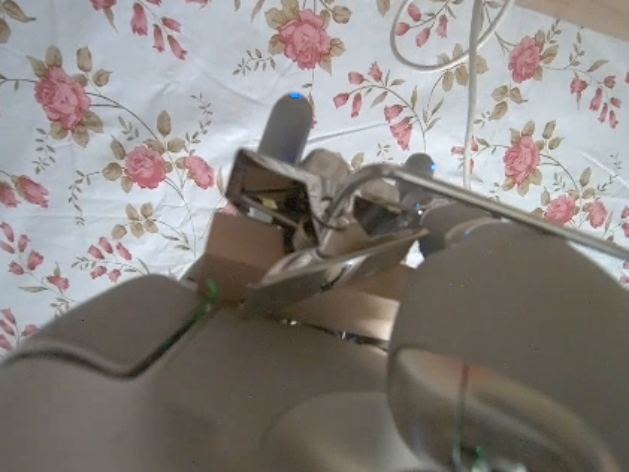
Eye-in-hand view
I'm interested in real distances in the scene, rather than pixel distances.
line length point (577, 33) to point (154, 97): 0.552 metres
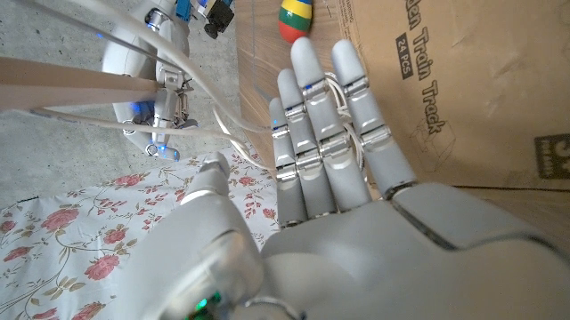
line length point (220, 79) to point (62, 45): 0.469 metres
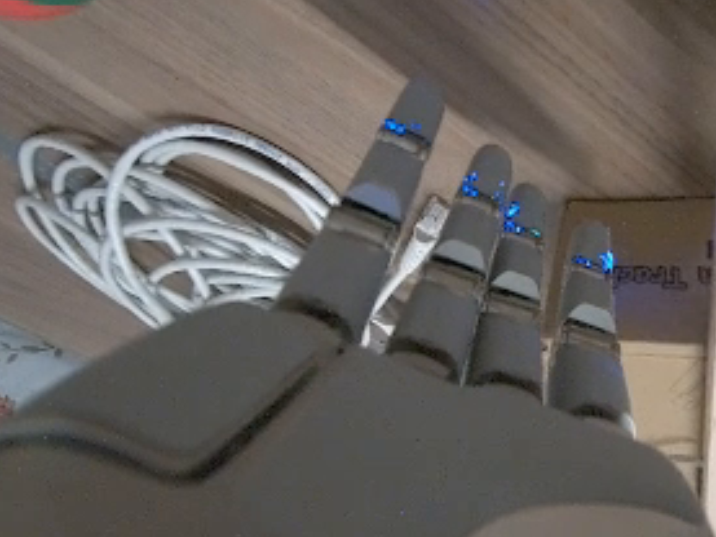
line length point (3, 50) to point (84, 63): 0.036 metres
